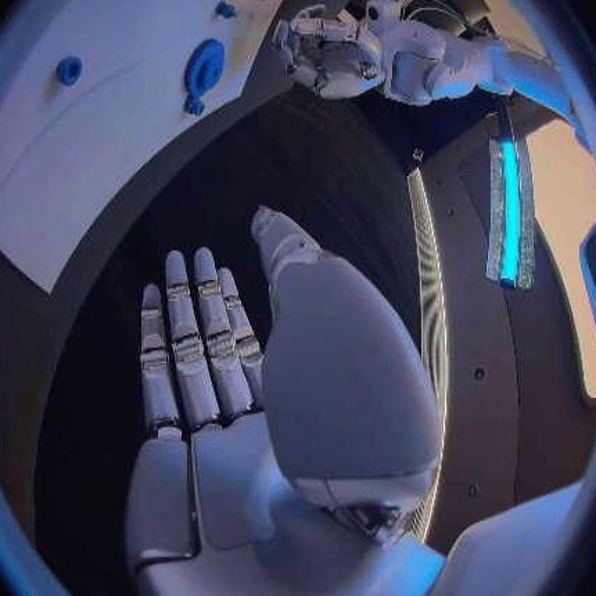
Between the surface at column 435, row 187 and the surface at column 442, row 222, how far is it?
Roughly 0.50 m
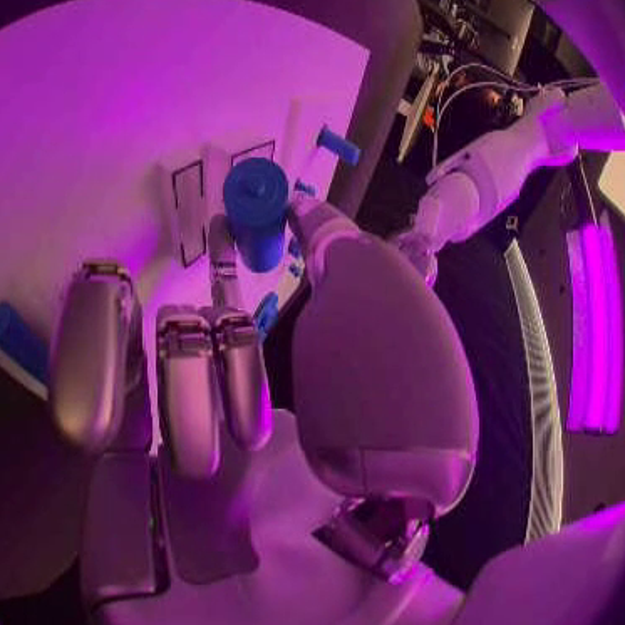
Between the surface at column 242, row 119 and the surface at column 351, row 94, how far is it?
Roughly 0.19 m
